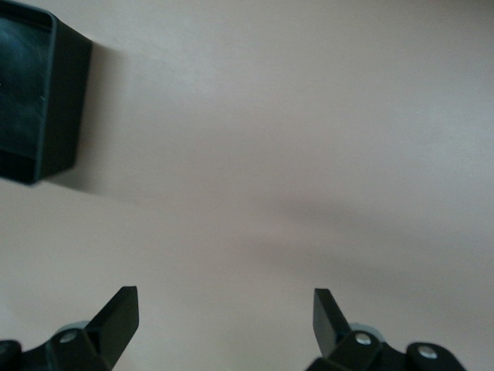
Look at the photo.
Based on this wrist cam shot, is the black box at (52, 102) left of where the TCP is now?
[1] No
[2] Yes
2
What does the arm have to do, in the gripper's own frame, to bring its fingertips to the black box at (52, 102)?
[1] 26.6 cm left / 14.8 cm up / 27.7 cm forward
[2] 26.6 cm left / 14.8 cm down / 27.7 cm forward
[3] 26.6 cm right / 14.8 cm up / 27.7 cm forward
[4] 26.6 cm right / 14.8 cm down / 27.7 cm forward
1
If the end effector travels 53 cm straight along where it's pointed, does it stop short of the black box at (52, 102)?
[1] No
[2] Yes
1
